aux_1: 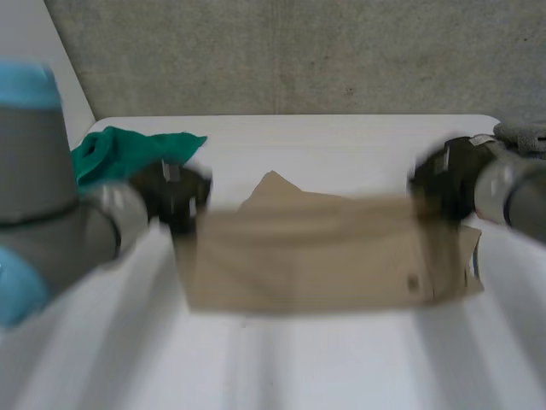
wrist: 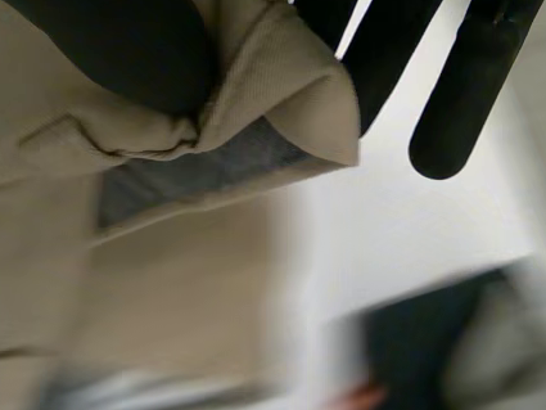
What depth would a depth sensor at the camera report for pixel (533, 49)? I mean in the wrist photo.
~23.5 inches
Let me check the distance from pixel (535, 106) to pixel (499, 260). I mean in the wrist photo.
~8.7 inches
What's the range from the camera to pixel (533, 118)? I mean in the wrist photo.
~24.4 inches
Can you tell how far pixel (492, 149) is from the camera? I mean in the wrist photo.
~23.3 inches
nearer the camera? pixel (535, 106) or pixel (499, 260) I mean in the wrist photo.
pixel (499, 260)
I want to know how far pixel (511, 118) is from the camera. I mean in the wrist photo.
~25.1 inches
